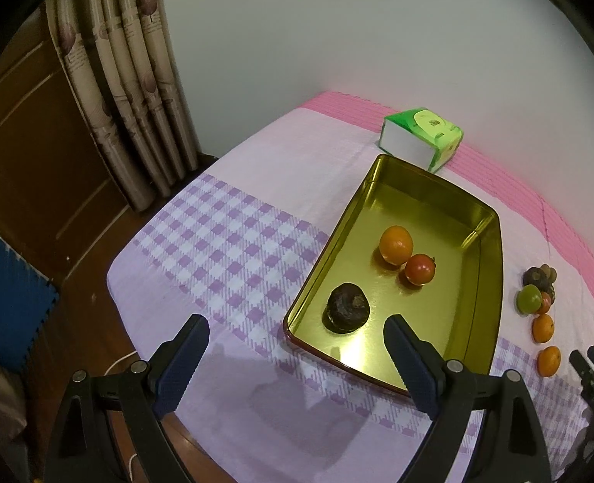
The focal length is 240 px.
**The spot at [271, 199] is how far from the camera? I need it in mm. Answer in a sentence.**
From where the picture was taken, the spot at [271, 199] is about 284 mm away.

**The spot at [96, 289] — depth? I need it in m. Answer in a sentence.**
The z-distance from the camera to the spot at [96, 289] is 0.755 m.

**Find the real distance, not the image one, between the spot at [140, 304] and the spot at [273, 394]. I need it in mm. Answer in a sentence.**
The actual distance between the spot at [140, 304] and the spot at [273, 394] is close to 163 mm.

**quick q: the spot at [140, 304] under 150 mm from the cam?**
no

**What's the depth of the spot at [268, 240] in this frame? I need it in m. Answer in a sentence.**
The distance from the camera to the spot at [268, 240] is 0.250 m.

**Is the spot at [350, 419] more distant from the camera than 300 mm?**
no

